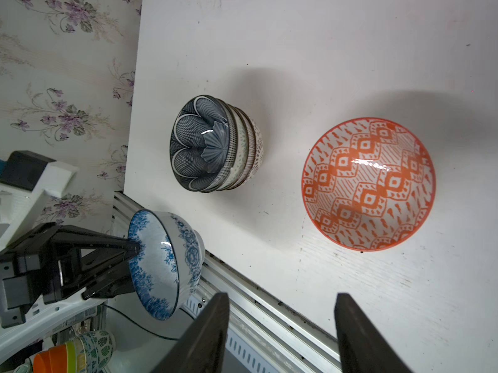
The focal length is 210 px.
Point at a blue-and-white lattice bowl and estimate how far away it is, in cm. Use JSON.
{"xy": [166, 263], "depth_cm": 28.1}
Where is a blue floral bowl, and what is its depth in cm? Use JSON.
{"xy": [204, 130], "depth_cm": 30.6}
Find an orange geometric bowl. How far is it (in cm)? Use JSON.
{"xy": [368, 171], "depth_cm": 23.9}
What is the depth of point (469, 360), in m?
0.212
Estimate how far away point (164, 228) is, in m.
0.217
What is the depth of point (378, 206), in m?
0.230
